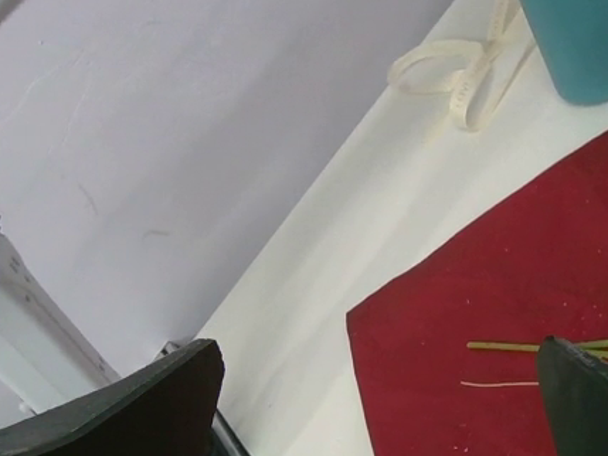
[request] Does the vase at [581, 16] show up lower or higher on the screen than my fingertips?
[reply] The vase at [581, 16] is higher in the picture.
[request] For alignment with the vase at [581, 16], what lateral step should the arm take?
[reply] 17.2 cm to the right.
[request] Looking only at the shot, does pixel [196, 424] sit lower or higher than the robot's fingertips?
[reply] In the shot, pixel [196, 424] appears lower than the robot's fingertips.
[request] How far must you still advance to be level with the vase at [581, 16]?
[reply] 39.3 cm from the fingertips.
